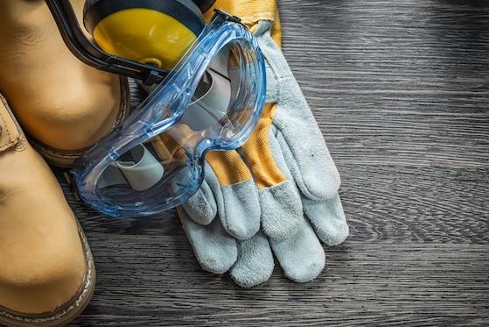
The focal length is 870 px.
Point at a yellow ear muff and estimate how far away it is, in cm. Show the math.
Pixel: (143, 37)
Edges: (94, 29), (192, 44)
Apparent size = √((192 − 94)² + (44 − 29)²) = 99 px
True size ≈ 7.0 cm
Distance = focal length × true size / apparent size = 870 × 7.0 / 99 = 61.5 cm
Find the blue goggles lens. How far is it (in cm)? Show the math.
Pixel: (178, 126)
Edges: (99, 209), (256, 44)
Apparent size = √((256 − 99)² + (209 − 44)²) = 228 px
True size ≈ 17.2 cm
Distance = focal length × true size / apparent size = 870 × 17.2 / 228 = 65.6 cm
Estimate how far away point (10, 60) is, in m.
0.630
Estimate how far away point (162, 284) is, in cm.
68.6
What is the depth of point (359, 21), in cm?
72.8
